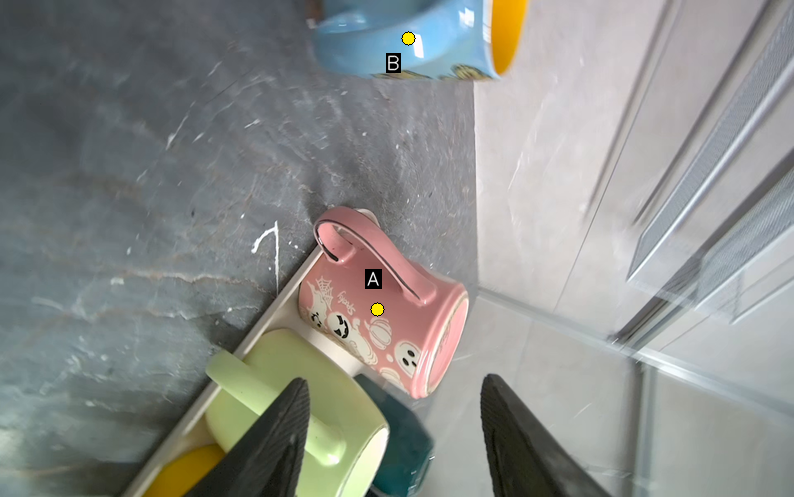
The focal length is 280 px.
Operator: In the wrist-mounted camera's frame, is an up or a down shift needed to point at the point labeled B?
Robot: up
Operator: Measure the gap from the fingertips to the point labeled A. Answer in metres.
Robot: ~0.099m
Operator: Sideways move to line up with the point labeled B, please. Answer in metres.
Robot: 0.007m right
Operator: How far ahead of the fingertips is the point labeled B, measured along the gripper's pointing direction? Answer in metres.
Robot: ~0.088m
